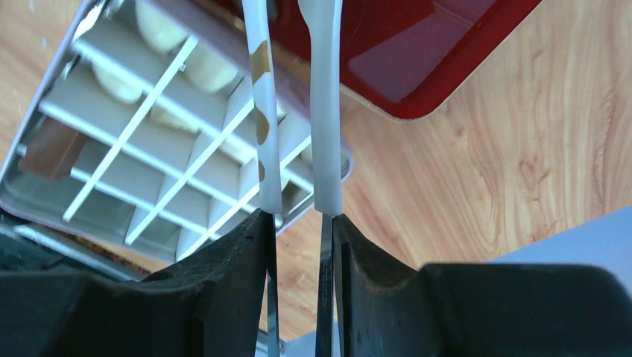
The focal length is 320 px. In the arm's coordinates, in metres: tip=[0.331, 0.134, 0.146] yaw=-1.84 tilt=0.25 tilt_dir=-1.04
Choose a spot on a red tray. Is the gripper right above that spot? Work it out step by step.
Red tray: at (417, 42)
Where the gripper would land: (280, 112)
Error right in the picture ≈ 0.107 m
Error up in the picture ≈ 0.033 m
Picture right, in the arm's axes = (cos(yaw), sin(yaw)) = (cos(-1.84), sin(-1.84)) = (-0.266, -0.964)
Picture up, in the arm's axes = (-sin(yaw), cos(yaw)) = (0.964, -0.266)
Move = error right × picture right + error up × picture up = 0.107 × (-0.266, -0.964) + 0.033 × (0.964, -0.266) = (0.003, -0.112) m
New position = tip + move = (0.331, 0.134) + (0.003, -0.112) = (0.334, 0.022) m
Distance to move = √(0.003² + (-0.112)²) = 0.112 m
Lined up (within 0.02 m)? 0.112 ≥ 0.02, so no
